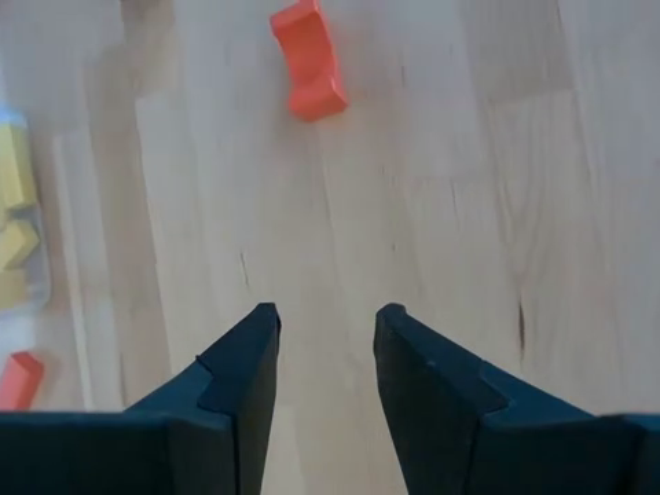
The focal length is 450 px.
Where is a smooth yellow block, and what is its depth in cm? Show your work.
Position in the image: (10, 145)
Edges: (7, 124), (19, 208)
Span in the image = sqrt((19 - 7)^2 + (208 - 124)^2) = 85 px
Actual span ≈ 7.4 cm
Distance = focal length * actual span / span in the image = 450 * 7.4 / 85 = 39.2 cm
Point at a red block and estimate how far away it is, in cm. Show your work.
Position in the image: (25, 370)
Edges: (2, 376), (36, 390)
Span in the image = sqrt((36 - 2)^2 + (390 - 376)^2) = 37 px
Actual span ≈ 3.3 cm
Distance = focal length * actual span / span in the image = 450 * 3.3 / 37 = 40.1 cm
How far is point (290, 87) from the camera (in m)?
0.296
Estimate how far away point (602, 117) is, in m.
0.228
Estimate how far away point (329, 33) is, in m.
0.286
